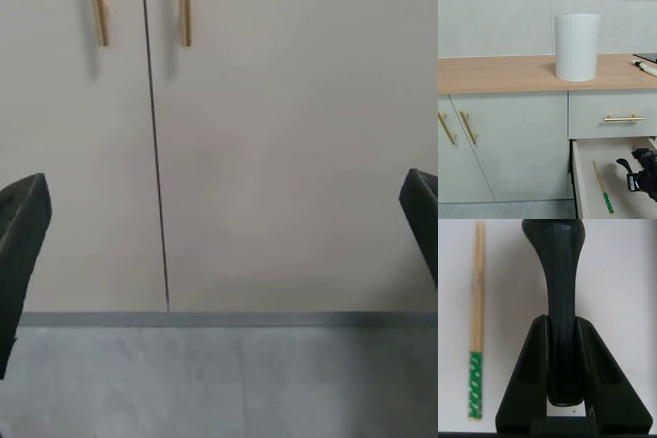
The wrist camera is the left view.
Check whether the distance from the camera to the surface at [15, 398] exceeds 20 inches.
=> Yep
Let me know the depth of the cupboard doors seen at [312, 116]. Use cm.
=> Depth: 55.7 centimeters.
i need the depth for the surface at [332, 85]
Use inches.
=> 20.9 inches.
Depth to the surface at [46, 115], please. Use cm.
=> Its depth is about 53.5 centimeters.
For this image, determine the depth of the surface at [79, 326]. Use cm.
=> Looks like 90.0 centimeters.
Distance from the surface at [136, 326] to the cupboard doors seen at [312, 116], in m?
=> Best guess: 0.549 meters.
